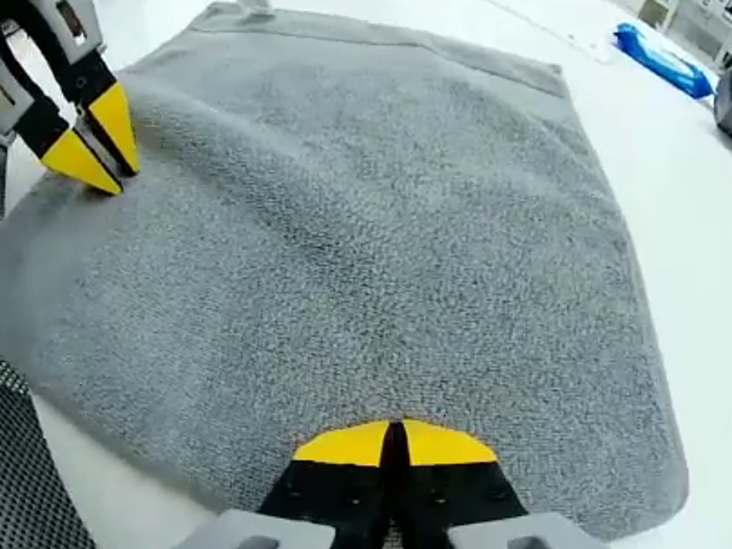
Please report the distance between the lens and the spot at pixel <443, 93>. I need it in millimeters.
Maybe 232 mm.
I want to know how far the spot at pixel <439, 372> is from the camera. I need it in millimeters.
Maybe 133 mm.
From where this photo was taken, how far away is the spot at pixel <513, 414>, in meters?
0.125 m or so.
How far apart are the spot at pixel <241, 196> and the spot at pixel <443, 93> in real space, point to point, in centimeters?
I get 15.3 cm.
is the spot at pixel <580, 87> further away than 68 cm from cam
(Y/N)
N
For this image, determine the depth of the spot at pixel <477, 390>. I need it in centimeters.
The camera is 13.0 cm from the spot at pixel <477, 390>.
